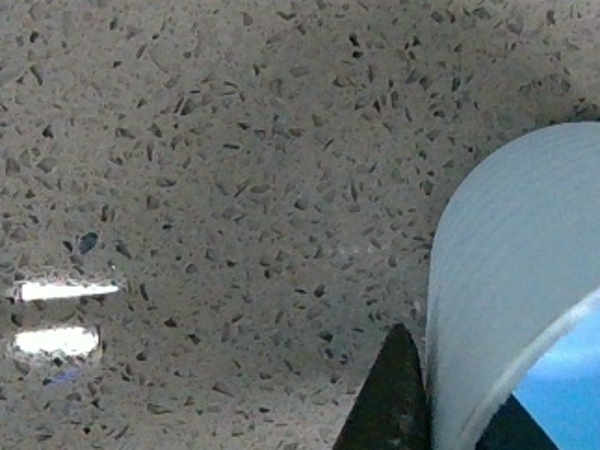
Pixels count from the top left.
How far does point x=500, y=32 lie from the point of view of this shot, in inches? A rough figure will do. -> About 6 inches.
Is distance camera to point x=142, y=413 smaller than 2.5 inches? -> No.
Need depth of point x=231, y=62 from the camera. In inches, please. A rough figure will do. -> About 5 inches.
Depth estimate for point x=28, y=225, please. In inches, please. A rough figure will do. -> About 5 inches.
the depth at point x=385, y=170, in inches? A rough figure will do. -> About 6 inches.
How much distance separates the camera from point x=88, y=281, in inches? A rough figure will do. -> About 6 inches.
